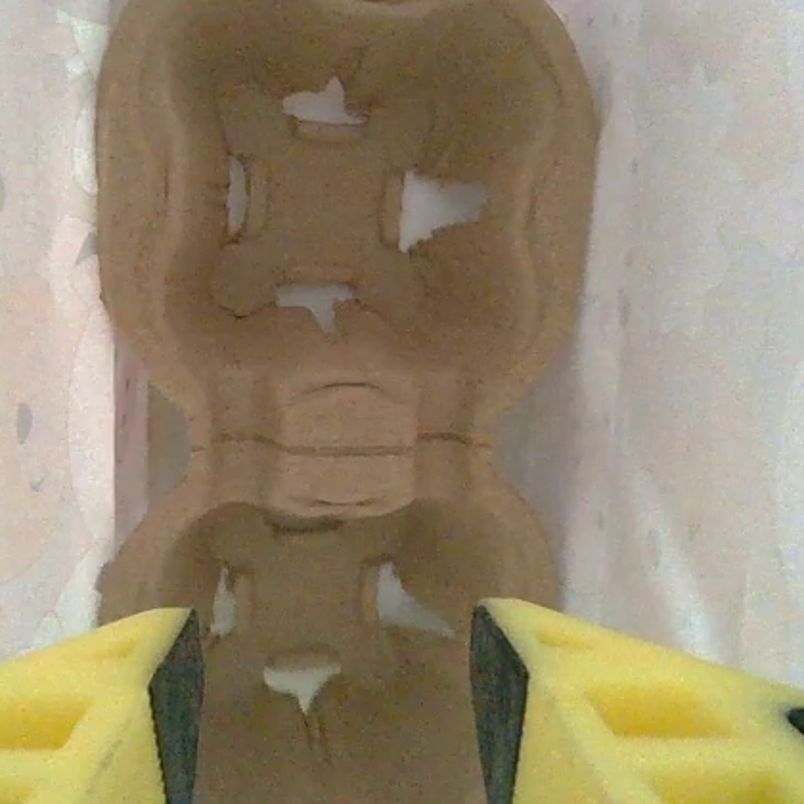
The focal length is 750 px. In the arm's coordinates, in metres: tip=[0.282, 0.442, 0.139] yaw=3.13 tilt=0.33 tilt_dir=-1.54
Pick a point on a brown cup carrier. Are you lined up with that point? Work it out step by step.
Brown cup carrier: pixel (341, 473)
Spot straight below the gripper: (338, 474)
Gap right in the picture ≈ 0.001 m
Gap up in the picture ≈ 0.000 m
Picture right, in the arm's axes = (cos(yaw), sin(yaw)) = (cos(3.13), sin(3.13)) = (-1.000, 0.012)
Picture up, in the arm's axes = (-sin(yaw), cos(yaw)) = (-0.012, -1.000)
Move = gap right * picture right + gap up * picture up = 0.001 * (-1.000, 0.012) + 0.000 * (-0.012, -1.000) = (-0.001, 0.000) m
Goal = tip + move = (0.282, 0.442) + (-0.001, 0.000) = (0.281, 0.442) m
Length of the move = sqrt((-0.001)^2 + 0.000^2) = 0.001 m
Lined up (within 0.02 m)? 0.001 < 0.02, so yes
